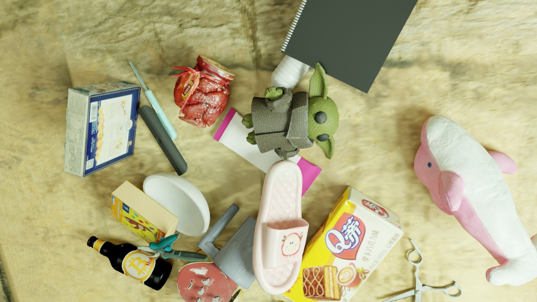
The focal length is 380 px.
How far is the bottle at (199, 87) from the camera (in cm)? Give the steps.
Edges: (202, 54), (202, 127)
Physical size across the view ≈ 12.3 cm
Apparent size = 127 − 54 = 73 px
Depth = focal length × physical size ÷ apparent size = 380 × 12.3 ÷ 73 = 64.0 cm
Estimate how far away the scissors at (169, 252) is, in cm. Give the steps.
Edges: (137, 248), (208, 256)
Physical size across the view ≈ 13.2 cm
Apparent size = √((208 − 137)² + (256 − 248)²) = 71 px
Depth = focal length × physical size ÷ apparent size = 380 × 13.2 ÷ 71 = 70.6 cm
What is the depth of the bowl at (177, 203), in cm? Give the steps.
Edges: (153, 174), (204, 234)
Physical size across the view ≈ 14.9 cm
Apparent size = √((204 − 153)² + (234 − 174)²) = 79 px
Depth = focal length × physical size ÷ apparent size = 380 × 14.9 ÷ 79 = 71.7 cm
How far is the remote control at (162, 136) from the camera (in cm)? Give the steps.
Edges: (142, 106), (185, 172)
Physical size across the view ≈ 15.0 cm
Apparent size = √((185 − 142)² + (172 − 106)²) = 79 px
Depth = focal length × physical size ÷ apparent size = 380 × 15.0 ÷ 79 = 72.2 cm
